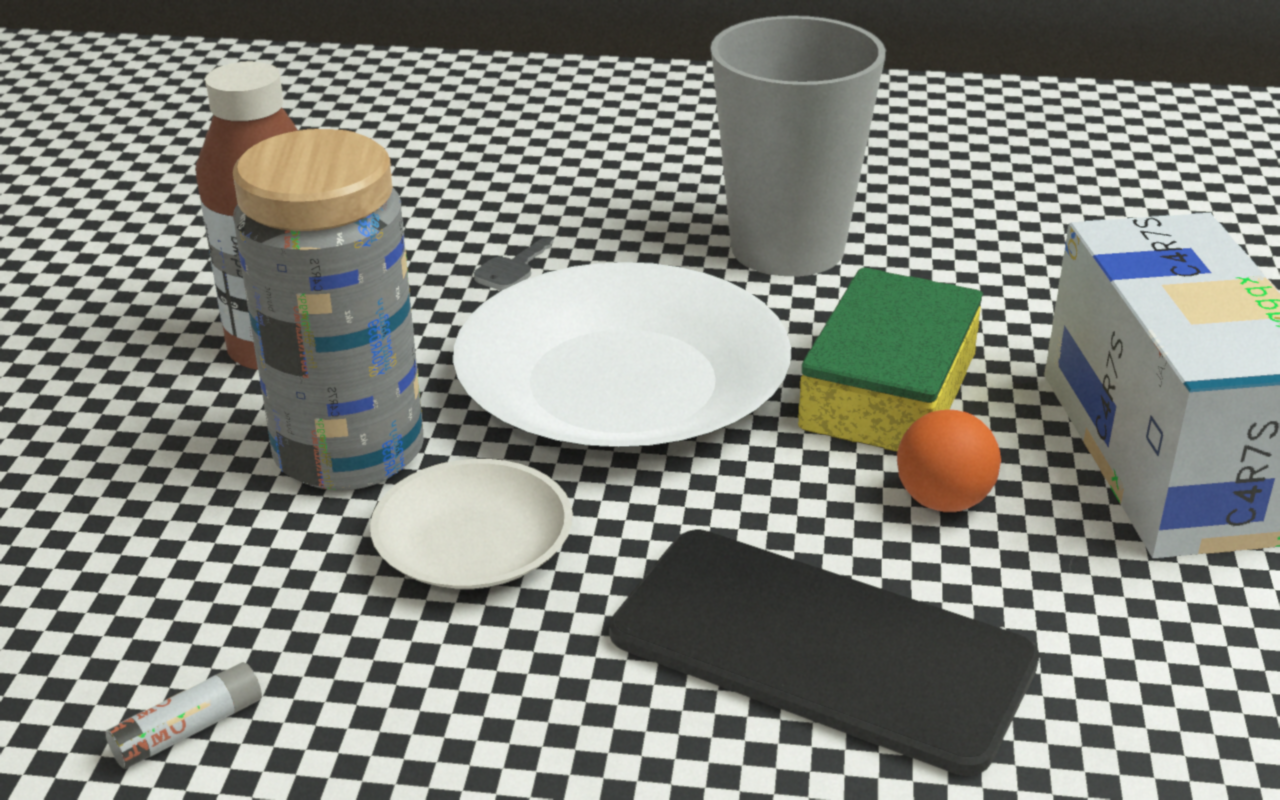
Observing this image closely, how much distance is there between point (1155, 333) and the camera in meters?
0.61

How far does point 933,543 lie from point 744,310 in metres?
0.16

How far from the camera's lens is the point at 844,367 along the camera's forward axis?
67.3cm

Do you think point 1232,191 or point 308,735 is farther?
point 1232,191

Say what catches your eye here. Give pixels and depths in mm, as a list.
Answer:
- sponge [888, 357]: 679 mm
- ball [948, 460]: 624 mm

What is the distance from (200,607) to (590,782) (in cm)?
16.8

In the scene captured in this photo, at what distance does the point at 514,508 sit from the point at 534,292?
0.14 metres

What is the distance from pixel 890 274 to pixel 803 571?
18.1cm

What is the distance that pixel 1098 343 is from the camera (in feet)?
2.17

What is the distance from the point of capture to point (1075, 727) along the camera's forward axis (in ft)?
1.82

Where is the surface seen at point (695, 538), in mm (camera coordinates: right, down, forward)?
(21, 52, 624)

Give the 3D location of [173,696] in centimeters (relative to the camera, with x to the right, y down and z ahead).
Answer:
(-15.5, 9.9, 55.0)

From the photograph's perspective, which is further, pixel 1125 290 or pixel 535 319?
pixel 535 319

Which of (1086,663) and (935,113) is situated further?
(935,113)

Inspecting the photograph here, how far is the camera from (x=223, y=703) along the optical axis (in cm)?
55.1

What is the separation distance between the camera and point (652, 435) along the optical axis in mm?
671

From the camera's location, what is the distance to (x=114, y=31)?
44.25 inches

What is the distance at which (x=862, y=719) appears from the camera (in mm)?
546
